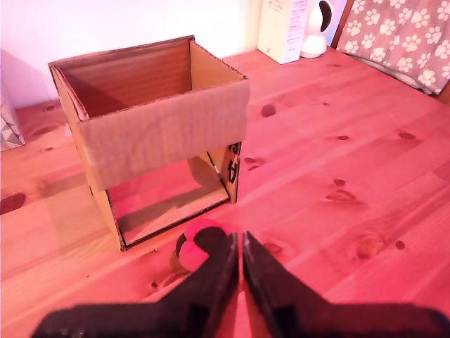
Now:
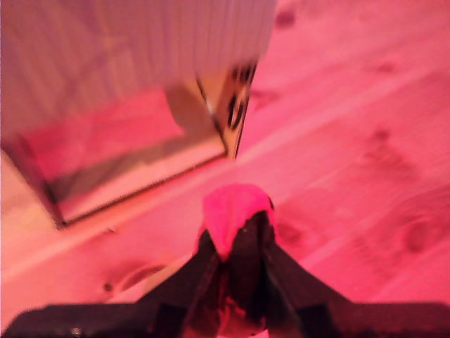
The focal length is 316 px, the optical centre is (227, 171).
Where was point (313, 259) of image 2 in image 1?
[291, 264]
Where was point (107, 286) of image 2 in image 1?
[154, 284]
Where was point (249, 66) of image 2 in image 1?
[237, 144]
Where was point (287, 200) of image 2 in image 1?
[271, 227]
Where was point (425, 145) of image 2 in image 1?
[371, 188]
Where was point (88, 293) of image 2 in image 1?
[143, 288]
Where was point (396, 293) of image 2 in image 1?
[350, 285]
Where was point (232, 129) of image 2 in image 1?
[231, 183]
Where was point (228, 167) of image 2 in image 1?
[231, 208]
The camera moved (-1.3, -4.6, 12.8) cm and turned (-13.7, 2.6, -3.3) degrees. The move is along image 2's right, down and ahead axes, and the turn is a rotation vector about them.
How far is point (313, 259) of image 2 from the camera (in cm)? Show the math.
Same point in image 1: (291, 264)
Lens distortion: small
With the camera's turn undone = (291, 264) rotated by (13.7, -2.6, 3.3) degrees = (271, 188)
Shift in y = 188 − 259 = -71 px
Pixels from centre = 188 − 171 = 17 px
Depth = (focal length × move down − pixels from centre × move ahead) / shift = (316 × (-4.6) − 17 × 12.8) / (-71) = (-1453.6 − 217.6) / (-71) = -1671.2 / (-71) = 23.5 cm
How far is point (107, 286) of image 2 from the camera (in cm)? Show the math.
Same point in image 1: (154, 284)
Lens distortion: small
With the camera's turn undone = (154, 284) rotated by (13.7, -2.6, 3.3) degrees = (139, 200)
Shift in y = 200 − 286 = -86 px
Pixels from centre = 200 − 171 = 29 px
Depth = (focal length × move down − pixels from centre × move ahead) / shift = (316 × (-4.6) − 29 × 12.8) / (-86) = (-1453.6 − 371.2) / (-86) = -1824.8 / (-86) = 21.2 cm
